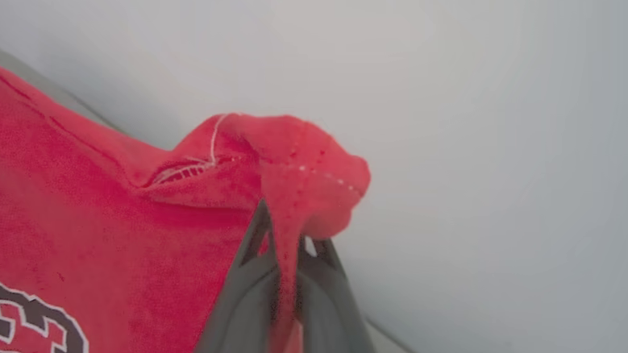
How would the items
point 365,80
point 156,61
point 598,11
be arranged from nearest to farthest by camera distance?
point 598,11, point 365,80, point 156,61

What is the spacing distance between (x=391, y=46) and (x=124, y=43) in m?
0.337

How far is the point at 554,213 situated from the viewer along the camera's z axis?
15.51 inches

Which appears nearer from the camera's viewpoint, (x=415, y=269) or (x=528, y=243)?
(x=528, y=243)

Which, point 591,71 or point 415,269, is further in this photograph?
point 415,269

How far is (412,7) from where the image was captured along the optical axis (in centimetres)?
31.4

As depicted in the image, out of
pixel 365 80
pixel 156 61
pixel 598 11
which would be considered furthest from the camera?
pixel 156 61

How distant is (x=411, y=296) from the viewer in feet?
1.827

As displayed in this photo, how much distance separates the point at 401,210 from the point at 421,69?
18.2 cm

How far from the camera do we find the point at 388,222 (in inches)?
19.53

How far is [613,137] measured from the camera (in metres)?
0.323

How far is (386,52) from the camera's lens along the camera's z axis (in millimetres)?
349

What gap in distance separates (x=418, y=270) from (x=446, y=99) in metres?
0.251

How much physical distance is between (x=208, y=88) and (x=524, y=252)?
39.2 centimetres

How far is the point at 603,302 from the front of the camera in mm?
441

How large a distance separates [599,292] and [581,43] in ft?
0.914

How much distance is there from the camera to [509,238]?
437mm

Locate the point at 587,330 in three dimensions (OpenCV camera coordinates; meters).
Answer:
(0.289, 0.163, 0.455)

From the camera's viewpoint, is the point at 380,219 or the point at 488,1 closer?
the point at 488,1

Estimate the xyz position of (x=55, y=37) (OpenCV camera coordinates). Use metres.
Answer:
(-0.369, -0.197, 0.521)

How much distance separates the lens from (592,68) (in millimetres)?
294

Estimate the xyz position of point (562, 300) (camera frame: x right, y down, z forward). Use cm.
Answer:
(26.7, 13.2, 46.1)

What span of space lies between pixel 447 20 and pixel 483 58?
4.2 cm
